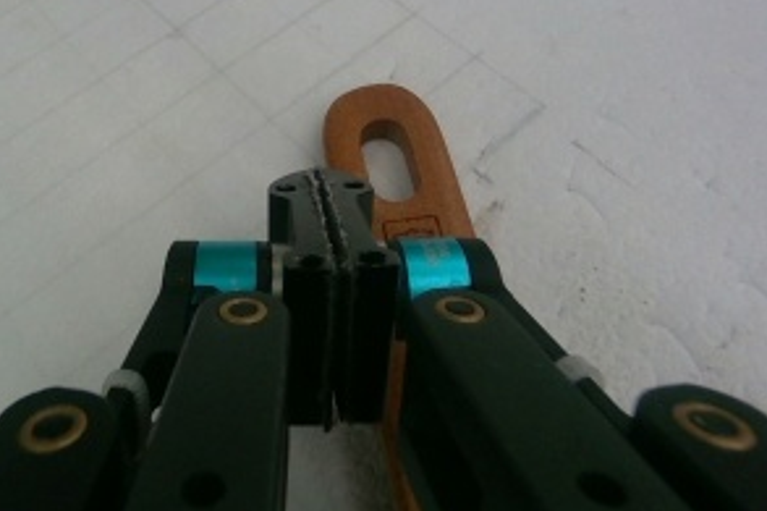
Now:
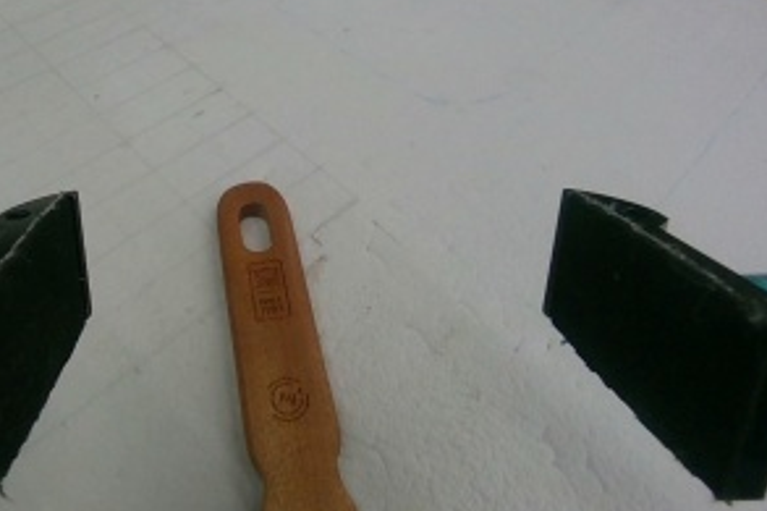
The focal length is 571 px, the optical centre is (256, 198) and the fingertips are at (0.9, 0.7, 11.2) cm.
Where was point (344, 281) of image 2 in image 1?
[535, 244]
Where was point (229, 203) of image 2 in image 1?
[342, 121]
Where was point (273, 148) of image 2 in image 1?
[400, 28]
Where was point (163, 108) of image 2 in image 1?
out of view
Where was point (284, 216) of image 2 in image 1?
[433, 138]
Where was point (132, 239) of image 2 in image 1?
[194, 180]
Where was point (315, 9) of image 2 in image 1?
out of view
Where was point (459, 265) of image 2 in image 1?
[731, 214]
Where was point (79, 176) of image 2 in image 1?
[112, 86]
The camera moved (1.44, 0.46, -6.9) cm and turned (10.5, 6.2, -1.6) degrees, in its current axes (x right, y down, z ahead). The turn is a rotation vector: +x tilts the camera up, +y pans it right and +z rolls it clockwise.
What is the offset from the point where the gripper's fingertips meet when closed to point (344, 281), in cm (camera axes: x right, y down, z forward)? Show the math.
Same point in image 1: (535, 244)
Lens distortion: small
Without the rotation = (535, 244) rotated by (-10.5, -6.2, 1.6) degrees = (467, 355)
Parallax in x = 467 - 344 = 123 px
Pixels from centre = 467 - 256 = 211 px
Depth = (focal length × move right - pixels from centre × move ahead) / parallax = (571 × 1.44 - 211 × (-6.9)) / 123 = (822.24 - (-1455.9)) / 123 = 2278.14 / 123 = 18.5 cm
Right of the camera = (x - centre x) × depth / focal length = (344 - 256) × 18.5 / 571 = 2.9 cm
Down from the camera = (y - centre y) × depth / focal length = (281 - 198) × 18.5 / 571 = 2.7 cm
From the fingertips = (right, down, depth) - fingertips = (2.9, 2.7, 18.5) - (0.9, 0.7, 11.2) = (2.0, 2.0, 7.3) cm
Is that point where the fingertips would close? no
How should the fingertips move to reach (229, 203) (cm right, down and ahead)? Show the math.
Same point in image 1: (342, 121)
Lens distortion: small
Without the rotation = (342, 121) rotated by (-10.5, -6.2, 1.6) degrees = (280, 228)
Parallax in x = 280 - 229 = 51 px
Pixels from centre = 280 - 256 = 24 px
Depth = (focal length × move right - pixels from centre × move ahead) / parallax = (571 × 1.44 - 24 × (-6.9)) / 51 = (822.24 - (-165.6)) / 51 = 987.84 / 51 = 19.4 cm
Right of the camera = (x - centre x) × depth / focal length = (229 - 256) × 19.4 / 571 = -0.9 cm
Down from the camera = (y - centre y) × depth / focal length = (203 - 198) × 19.4 / 571 = 0.2 cm
From the fingertips = (right, down, depth) - fingertips = (-0.9, 0.2, 19.4) - (0.9, 0.7, 11.2) = (-1.8, -0.5, 8.2) cm
Is that point where the fingertips would close? no
